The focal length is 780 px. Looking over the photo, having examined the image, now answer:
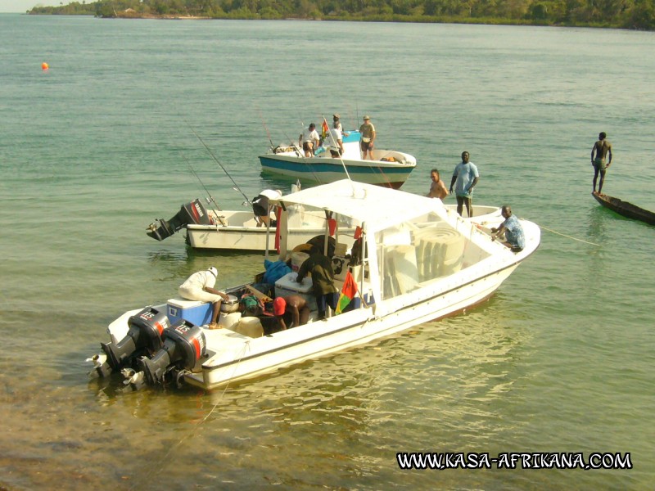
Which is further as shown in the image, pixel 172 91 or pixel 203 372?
pixel 172 91

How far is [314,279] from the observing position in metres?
11.0

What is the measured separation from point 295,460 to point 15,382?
4.14 m

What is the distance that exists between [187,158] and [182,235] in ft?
30.5

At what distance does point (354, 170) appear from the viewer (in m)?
22.0

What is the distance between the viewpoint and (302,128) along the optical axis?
32.3 m

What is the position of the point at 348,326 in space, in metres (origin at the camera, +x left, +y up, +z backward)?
(-0.29, -1.14, -10.95)

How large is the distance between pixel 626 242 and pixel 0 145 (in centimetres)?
2172

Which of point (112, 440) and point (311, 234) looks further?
point (311, 234)

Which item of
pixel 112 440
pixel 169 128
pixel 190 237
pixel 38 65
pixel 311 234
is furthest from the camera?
pixel 38 65

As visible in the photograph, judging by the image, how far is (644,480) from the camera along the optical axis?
8.77 metres

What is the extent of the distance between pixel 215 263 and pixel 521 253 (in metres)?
6.27

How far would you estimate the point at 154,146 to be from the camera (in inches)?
1128

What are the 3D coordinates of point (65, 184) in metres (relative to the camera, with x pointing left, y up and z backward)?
(7.72, 1.80, -22.89)

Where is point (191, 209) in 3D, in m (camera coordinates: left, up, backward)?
(2.90, 0.76, -16.50)

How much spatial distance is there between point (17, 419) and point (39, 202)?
12520 mm

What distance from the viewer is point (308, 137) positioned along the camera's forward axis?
23.6 m

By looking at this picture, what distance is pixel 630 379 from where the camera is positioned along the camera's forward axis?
11133 mm

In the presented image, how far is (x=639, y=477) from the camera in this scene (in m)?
8.84

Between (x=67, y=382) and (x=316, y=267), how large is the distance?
371cm

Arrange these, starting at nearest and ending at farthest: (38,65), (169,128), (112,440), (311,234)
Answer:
(112,440)
(311,234)
(169,128)
(38,65)

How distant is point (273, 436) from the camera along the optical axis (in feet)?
30.3

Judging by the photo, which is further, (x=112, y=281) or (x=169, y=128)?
(x=169, y=128)
